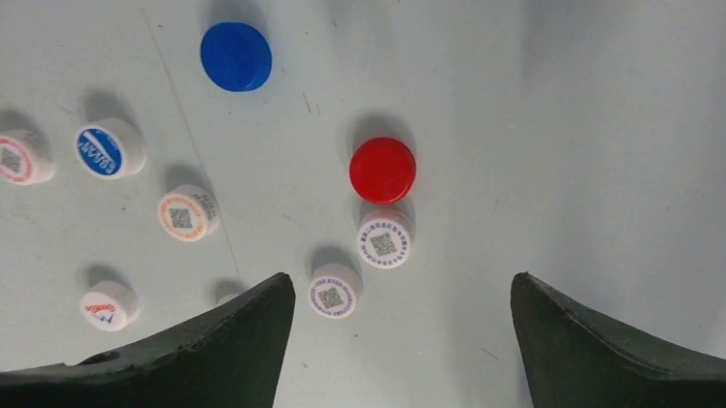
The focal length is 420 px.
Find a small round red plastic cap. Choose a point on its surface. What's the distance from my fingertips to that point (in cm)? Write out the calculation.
Where the fingertips would meet: pixel (400, 283), depth ≈ 14.9 cm
Small round red plastic cap: pixel (382, 164), depth ≈ 19.9 cm
Forward = object depth − fingertip depth = 19.9 − 14.9 = 5.0 cm
Right of the fingertips ≈ -0.9 cm
Down from the fingertips ≈ -5.1 cm
Total distance = √(forward² + right² + down²) = √(5.0² + (-0.9)² + (-5.1)²) = 7.2 cm
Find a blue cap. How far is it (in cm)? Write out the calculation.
Position in the image: (234, 50)
Edges: (200, 57), (271, 57)
Apparent span = 271 − 200 = 71 px
Actual span ≈ 3.1 cm
Distance from the camera = focal length × actual span / apparent span = 420 × 3.1 / 71 = 18.3 cm
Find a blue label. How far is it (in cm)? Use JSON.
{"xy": [100, 152], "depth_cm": 21.1}
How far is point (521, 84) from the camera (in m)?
0.185
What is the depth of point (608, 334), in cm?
8.8
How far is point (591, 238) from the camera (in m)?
0.209
